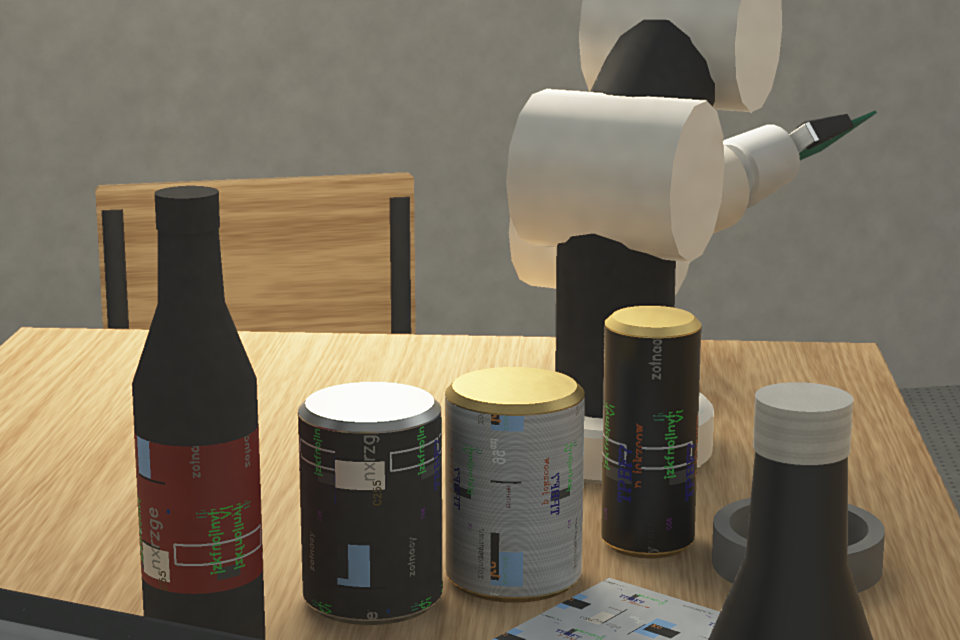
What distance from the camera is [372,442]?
3.099 ft

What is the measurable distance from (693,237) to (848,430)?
589 mm

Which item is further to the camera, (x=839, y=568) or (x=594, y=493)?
(x=594, y=493)

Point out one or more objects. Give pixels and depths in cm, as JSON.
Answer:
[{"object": "can", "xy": [514, 483], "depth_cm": 98.0}]

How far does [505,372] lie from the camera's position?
1.026 m

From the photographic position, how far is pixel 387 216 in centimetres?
255.6

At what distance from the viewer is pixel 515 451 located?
0.975m

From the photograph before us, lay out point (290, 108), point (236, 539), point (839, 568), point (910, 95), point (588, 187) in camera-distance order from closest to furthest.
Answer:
point (839, 568), point (236, 539), point (588, 187), point (290, 108), point (910, 95)

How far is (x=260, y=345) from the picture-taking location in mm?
1472

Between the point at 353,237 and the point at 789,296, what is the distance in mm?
1980

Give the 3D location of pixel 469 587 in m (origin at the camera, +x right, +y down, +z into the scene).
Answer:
(-0.006, 0.142, 1.005)

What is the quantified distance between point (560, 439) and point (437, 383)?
15.80 inches

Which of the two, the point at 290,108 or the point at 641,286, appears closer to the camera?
the point at 641,286

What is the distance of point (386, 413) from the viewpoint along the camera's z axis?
0.958 meters

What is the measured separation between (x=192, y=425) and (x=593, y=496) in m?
0.337

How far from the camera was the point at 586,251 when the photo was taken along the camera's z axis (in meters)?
1.165

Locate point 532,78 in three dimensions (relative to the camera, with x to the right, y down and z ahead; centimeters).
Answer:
(11.2, -51.7, 406.7)

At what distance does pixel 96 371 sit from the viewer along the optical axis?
1406mm
